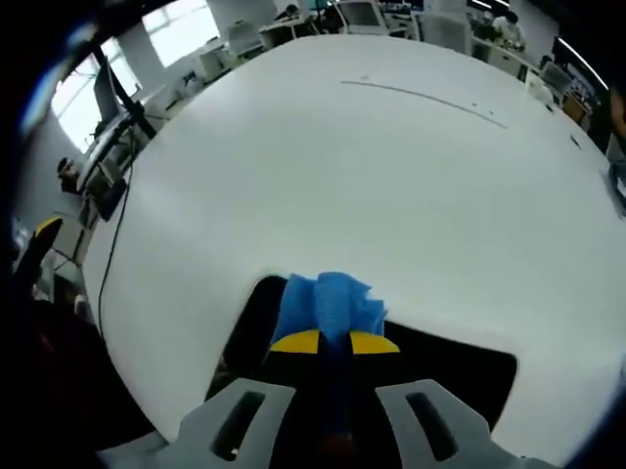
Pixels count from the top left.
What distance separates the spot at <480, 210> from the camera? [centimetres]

15.3 centimetres

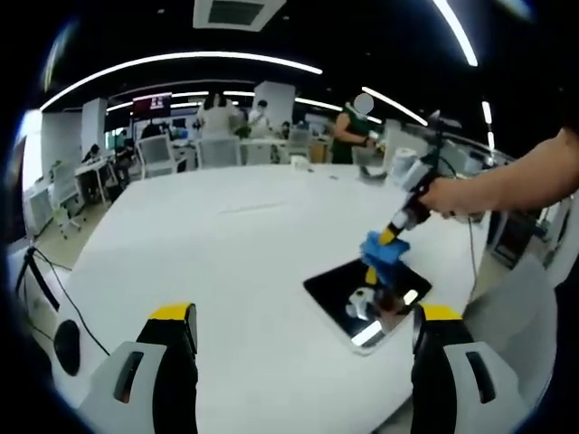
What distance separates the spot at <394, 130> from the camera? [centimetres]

114.0 centimetres

